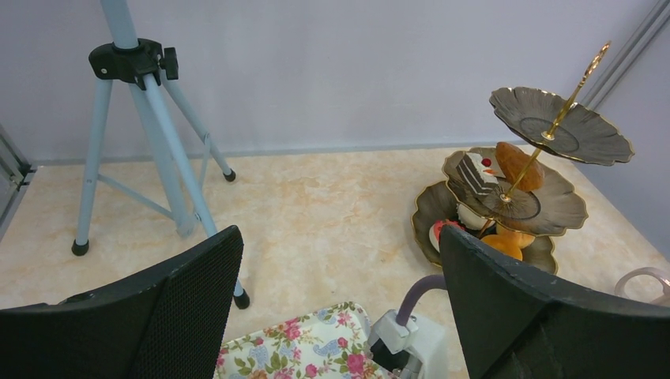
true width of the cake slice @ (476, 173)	6.5 centimetres
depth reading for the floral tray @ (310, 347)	44.0 centimetres
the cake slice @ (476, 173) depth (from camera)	49.6 centimetres
